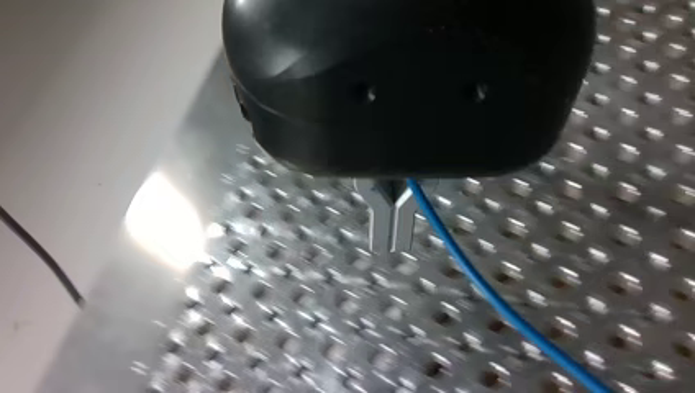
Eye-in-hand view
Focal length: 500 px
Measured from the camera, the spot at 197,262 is 23.6 cm away.
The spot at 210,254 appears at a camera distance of 23.7 cm.
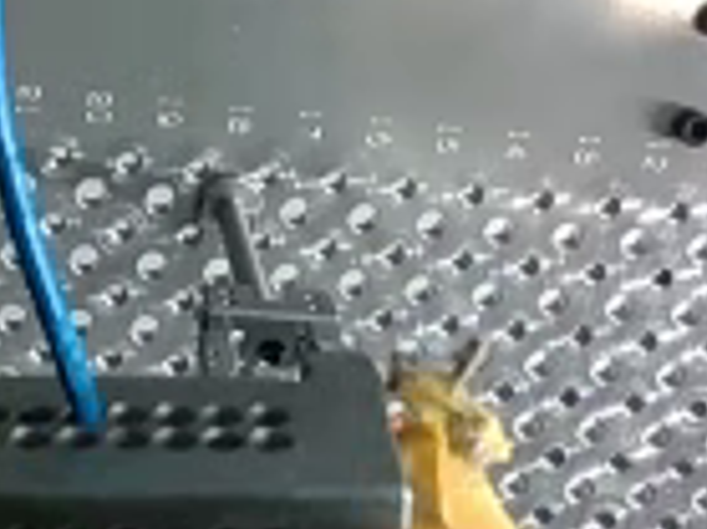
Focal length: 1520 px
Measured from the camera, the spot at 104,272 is 44.3 cm away.
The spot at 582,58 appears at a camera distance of 44.6 cm.
